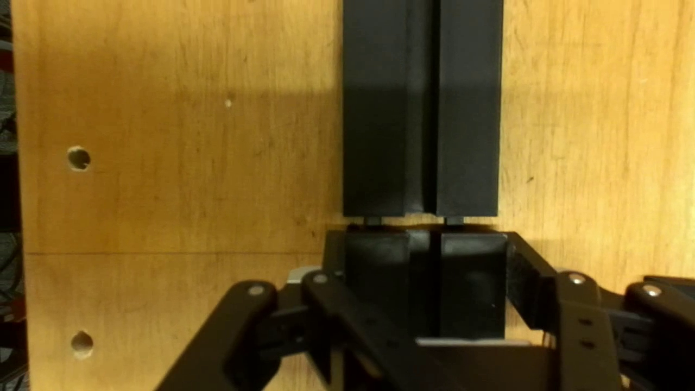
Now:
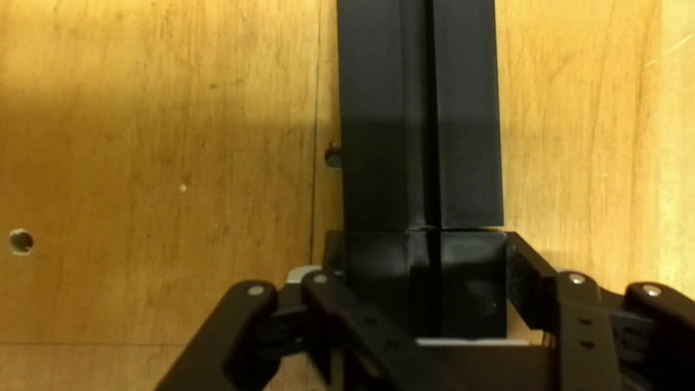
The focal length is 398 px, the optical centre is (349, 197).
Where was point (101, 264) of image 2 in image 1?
[155, 178]
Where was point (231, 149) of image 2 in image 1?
[272, 63]
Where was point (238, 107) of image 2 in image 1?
[277, 20]
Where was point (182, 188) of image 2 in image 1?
[227, 103]
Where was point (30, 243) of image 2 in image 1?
[88, 160]
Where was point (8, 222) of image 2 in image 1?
[65, 140]
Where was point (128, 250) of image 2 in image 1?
[179, 165]
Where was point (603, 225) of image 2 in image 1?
[641, 131]
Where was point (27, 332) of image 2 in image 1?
[92, 242]
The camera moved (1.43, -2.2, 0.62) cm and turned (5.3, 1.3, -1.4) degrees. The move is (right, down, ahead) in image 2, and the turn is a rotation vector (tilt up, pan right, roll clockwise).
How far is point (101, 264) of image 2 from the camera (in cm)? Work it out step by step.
In image 1: (155, 178)
Lens distortion: small
Without the rotation = (155, 178) rotated by (-5.3, -1.3, 1.4) degrees = (144, 210)
Disparity in y = 210 − 264 = -54 px
Pixels from centre = 210 − 197 = 13 px
Depth = (focal length × move down − pixels from centre × move ahead) ÷ disparity = (398 × (-2.2) − 13 × 0.62) ÷ (-54) = (-875.6 − 8.06) ÷ (-54) = -883.66 ÷ (-54) = 16.4 cm
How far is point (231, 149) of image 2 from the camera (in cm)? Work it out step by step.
In image 1: (272, 63)
Lens distortion: small
Without the rotation = (272, 63) rotated by (-5.3, -1.3, 1.4) degrees = (268, 100)
Disparity in y = 100 − 149 = -49 px
Pixels from centre = 100 − 197 = -97 px
Depth = (focal length × move down − pixels from centre × move ahead) ÷ disparity = (398 × (-2.2) − (-97) × 0.62) ÷ (-49) = (-875.6 − (-60.14)) ÷ (-49) = -815.46 ÷ (-49) = 16.6 cm
